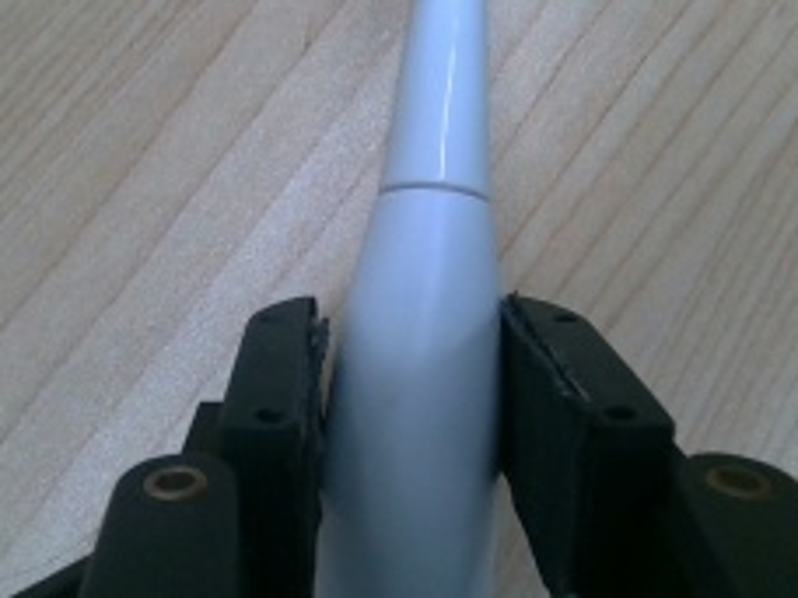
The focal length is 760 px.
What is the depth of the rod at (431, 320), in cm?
9.1
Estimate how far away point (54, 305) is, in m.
0.118
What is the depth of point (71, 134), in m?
0.121
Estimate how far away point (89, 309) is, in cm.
11.8
